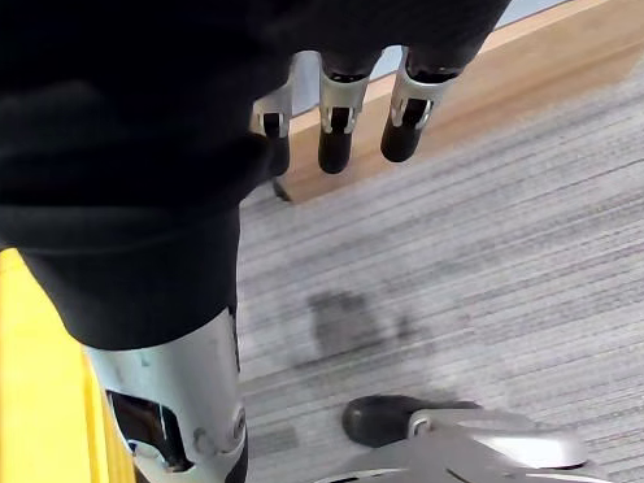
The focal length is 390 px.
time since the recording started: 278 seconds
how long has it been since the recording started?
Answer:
it's been 278 seconds since the recording started.
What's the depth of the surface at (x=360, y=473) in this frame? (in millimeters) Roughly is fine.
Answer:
195 mm
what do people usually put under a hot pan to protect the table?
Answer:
a trivet
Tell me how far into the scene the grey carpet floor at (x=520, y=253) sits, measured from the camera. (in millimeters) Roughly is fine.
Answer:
579 mm
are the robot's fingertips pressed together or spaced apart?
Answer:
spaced apart
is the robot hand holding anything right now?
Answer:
no, it doesn't look like it's holding anything.
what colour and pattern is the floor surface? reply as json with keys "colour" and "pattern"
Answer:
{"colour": "grey", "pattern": "striped"}
